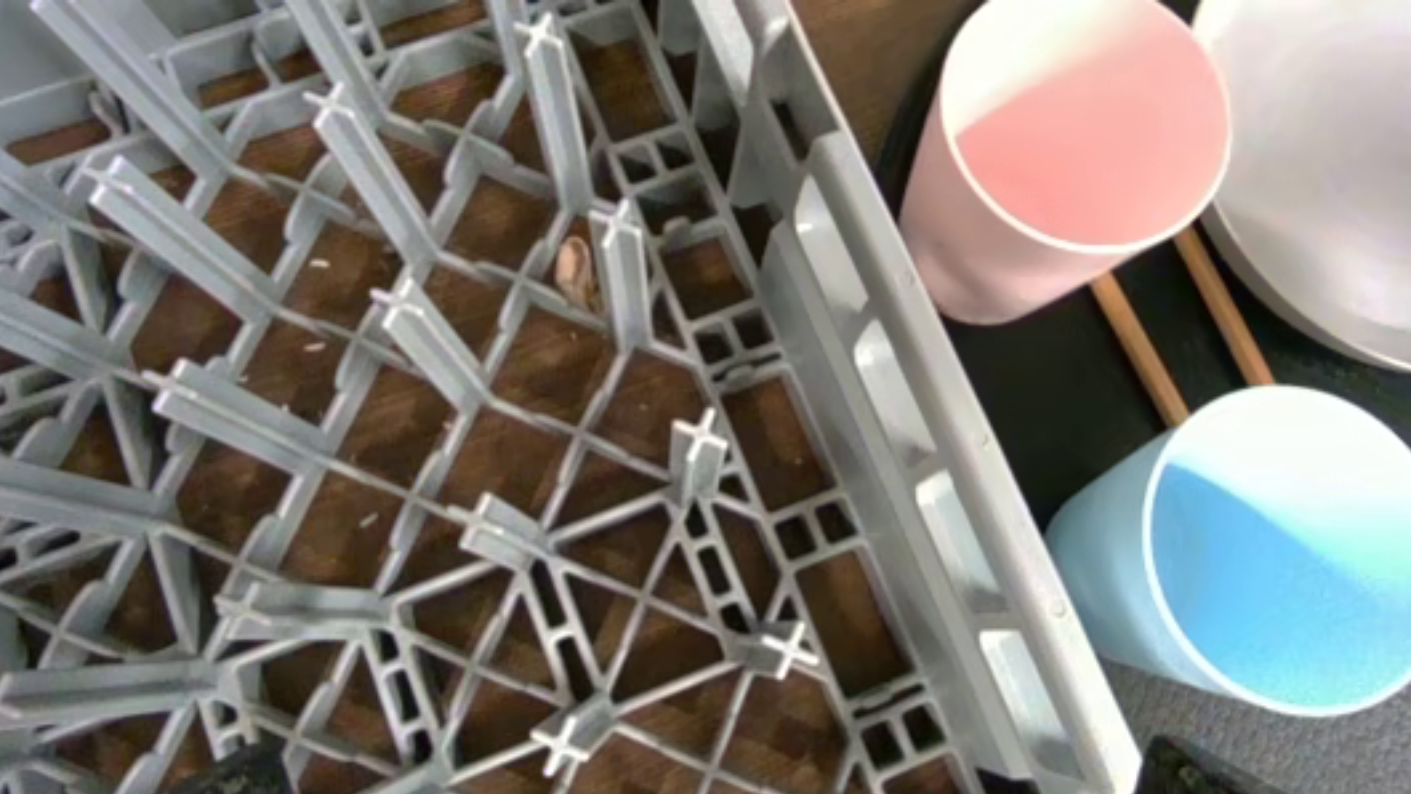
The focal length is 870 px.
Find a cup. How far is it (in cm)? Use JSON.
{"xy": [1071, 161], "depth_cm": 26.5}
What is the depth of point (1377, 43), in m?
0.32
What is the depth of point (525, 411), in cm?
27.1
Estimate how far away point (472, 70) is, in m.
0.30
